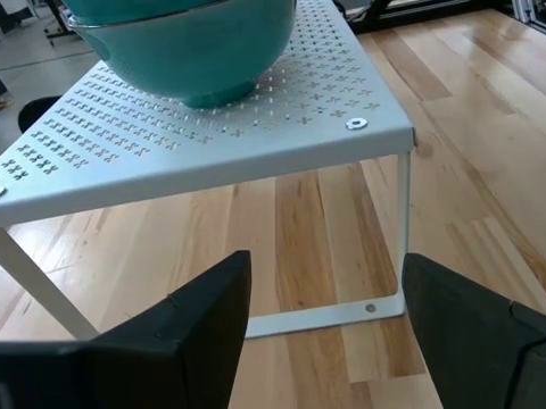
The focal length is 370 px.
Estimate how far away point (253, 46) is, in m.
0.165
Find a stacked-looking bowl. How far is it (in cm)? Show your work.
Position in the image: (190, 49)
Edges: (98, 53), (280, 53)
Span in pixels = 280 - 98 = 182 px
Actual span ≈ 8.3 cm
Depth = focal length * actual span / span in pixels = 370 * 8.3 / 182 = 16.9 cm
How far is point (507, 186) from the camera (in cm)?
31.1
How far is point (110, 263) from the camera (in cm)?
32.7
